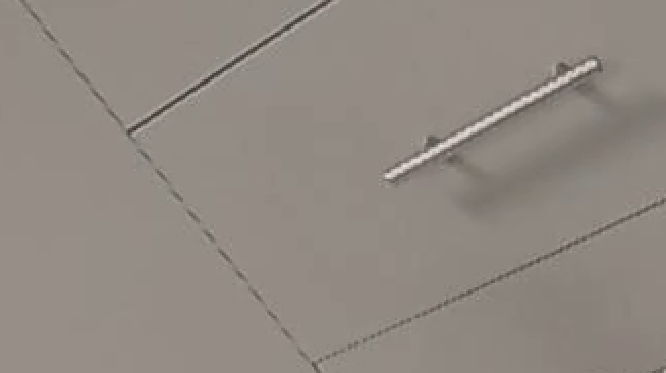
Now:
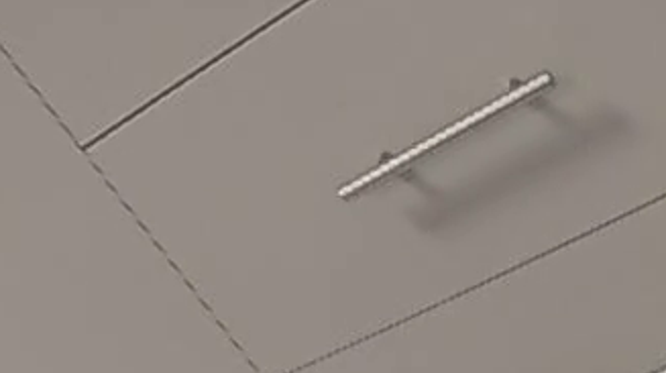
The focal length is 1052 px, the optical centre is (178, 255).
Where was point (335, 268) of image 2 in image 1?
[378, 250]
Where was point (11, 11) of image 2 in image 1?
out of view
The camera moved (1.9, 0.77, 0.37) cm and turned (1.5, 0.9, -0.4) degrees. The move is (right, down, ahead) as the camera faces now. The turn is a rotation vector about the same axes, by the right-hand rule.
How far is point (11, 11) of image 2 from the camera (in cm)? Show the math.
Match in image 1: out of view, so can't triangulate
Depth by eye ≈ 69.0 cm
